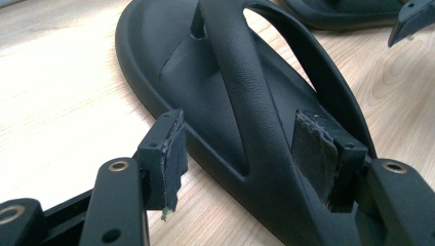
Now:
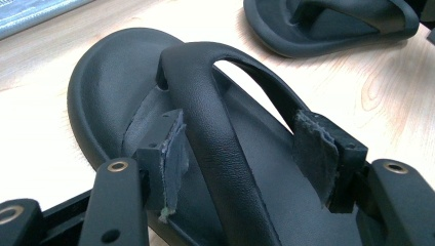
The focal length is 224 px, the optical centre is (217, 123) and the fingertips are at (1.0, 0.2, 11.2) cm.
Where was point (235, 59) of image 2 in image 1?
[263, 6]
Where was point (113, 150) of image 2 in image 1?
[152, 80]
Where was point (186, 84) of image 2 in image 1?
[221, 19]
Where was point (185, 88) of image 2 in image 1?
[219, 21]
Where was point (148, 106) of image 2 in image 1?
[182, 49]
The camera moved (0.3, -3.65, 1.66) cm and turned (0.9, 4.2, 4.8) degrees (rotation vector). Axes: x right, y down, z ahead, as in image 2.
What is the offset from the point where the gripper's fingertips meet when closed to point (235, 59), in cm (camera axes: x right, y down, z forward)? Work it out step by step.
Match in image 1: (263, 6)
Lens distortion: small
Corrected for the turn = (263, 6) rotated by (-0.9, -4.2, -4.8) degrees = (236, 9)
Shift in y = 9 − 59 = -50 px
Pixels from centre = 9 − 123 = -114 px
Depth = (focal length × move down − pixels from centre × move ahead) / shift = (224 × (-3.65) − (-114) × 1.66) / (-50) = (-817.6 − (-189.24)) / (-50) = -628.36 / (-50) = 12.6 cm
Right of the camera = (x − centre x) × depth / focal length = (235 − 217) × 12.6 / 224 = 1.0 cm
Down from the camera = (y − centre y) × depth / focal length = (59 − 123) × 12.6 / 224 = -3.6 cm
Offset = (right, down, depth) − fingertips = (1.0, -3.6, 12.6) − (1.0, 0.2, 11.2) = (0.0, -3.8, 1.4) cm
Would closing now pinch that exact spot? no
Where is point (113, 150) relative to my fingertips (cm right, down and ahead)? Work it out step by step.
Match in image 1: (152, 80)
Lens distortion: small
Corrected for the turn = (152, 80) rotated by (-0.9, -4.2, -4.8) degrees = (131, 89)
Shift in y = 89 − 150 = -61 px
Pixels from centre = 89 − 123 = -34 px
Depth = (focal length × move down − pixels from centre × move ahead) / shift = (224 × (-3.65) − (-34) × 1.66) / (-61) = (-817.6 − (-56.44)) / (-61) = -761.16 / (-61) = 12.5 cm
Right of the camera = (x − centre x) × depth / focal length = (113 − 217) × 12.5 / 224 = -5.8 cm
Down from the camera = (y − centre y) × depth / focal length = (150 − 123) × 12.5 / 224 = 1.5 cm
Offset = (right, down, depth) − fingertips = (-5.8, 1.5, 12.5) − (1.0, 0.2, 11.2) = (-6.8, 1.3, 1.3) cm
Would closing now pinch that exact spot? no
